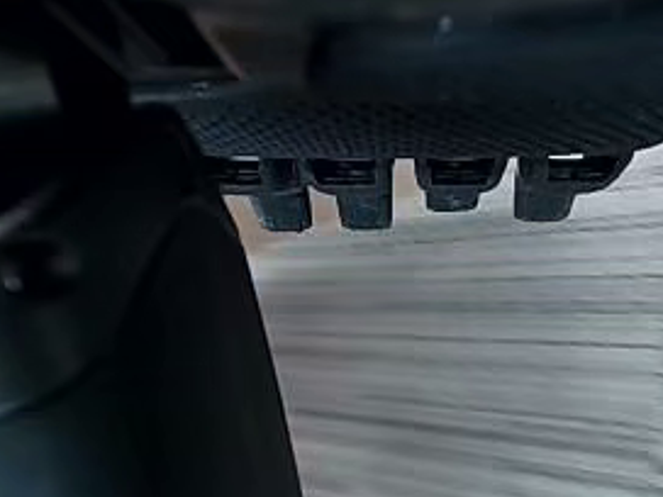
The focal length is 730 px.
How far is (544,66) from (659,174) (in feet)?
1.982

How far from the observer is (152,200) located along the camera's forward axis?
57mm

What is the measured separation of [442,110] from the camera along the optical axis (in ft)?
0.235

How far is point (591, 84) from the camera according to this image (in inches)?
2.52

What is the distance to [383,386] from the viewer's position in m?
0.758

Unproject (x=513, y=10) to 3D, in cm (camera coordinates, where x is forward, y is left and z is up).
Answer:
(5.4, -1.3, 1.6)

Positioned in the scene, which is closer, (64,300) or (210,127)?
(64,300)

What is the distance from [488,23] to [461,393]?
659mm

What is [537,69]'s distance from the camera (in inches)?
2.44

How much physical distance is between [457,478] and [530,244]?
23.1cm

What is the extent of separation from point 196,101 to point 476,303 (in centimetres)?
65.6

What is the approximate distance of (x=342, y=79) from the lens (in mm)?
65

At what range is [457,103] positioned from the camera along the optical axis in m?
0.070

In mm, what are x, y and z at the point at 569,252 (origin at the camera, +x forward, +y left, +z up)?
(646, -213, -1)

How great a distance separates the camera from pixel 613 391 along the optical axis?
22.77 inches

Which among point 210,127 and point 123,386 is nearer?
point 123,386

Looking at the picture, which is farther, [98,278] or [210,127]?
[210,127]

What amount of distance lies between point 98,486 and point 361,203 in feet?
0.245

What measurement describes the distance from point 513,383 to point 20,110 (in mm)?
637

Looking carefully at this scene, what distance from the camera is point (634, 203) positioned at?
0.615m

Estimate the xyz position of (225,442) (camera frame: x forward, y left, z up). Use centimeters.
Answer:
(6.0, 0.9, -1.6)
